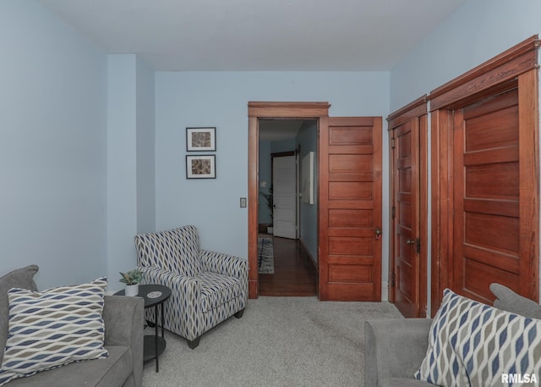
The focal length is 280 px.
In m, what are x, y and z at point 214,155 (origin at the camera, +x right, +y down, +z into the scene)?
(-0.68, -0.46, 3.34)

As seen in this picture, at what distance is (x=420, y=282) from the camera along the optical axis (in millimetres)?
2613

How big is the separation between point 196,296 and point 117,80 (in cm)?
231

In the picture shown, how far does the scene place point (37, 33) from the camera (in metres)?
2.01

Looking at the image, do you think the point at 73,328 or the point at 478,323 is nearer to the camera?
the point at 478,323

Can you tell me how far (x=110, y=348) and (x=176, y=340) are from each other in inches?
38.5

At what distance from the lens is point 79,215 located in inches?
96.0

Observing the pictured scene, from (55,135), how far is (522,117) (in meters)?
3.17

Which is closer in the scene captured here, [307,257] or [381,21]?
[381,21]

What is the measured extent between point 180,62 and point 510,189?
318cm

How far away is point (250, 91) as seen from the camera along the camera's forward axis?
3.34m

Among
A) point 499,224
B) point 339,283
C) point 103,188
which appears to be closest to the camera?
point 499,224

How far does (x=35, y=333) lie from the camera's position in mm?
1396

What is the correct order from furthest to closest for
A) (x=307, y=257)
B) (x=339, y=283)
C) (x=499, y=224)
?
(x=307, y=257) > (x=339, y=283) > (x=499, y=224)

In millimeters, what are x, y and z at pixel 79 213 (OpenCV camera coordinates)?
(-1694, 179, 2439)

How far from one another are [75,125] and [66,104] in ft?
0.61

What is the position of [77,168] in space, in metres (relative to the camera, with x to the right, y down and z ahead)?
(-1.69, -0.22, 2.41)

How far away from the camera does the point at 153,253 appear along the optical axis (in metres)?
2.66

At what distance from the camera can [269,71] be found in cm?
332

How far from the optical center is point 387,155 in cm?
329

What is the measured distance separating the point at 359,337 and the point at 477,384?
4.87 ft

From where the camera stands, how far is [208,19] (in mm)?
2258

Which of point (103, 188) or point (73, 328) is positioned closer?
point (73, 328)
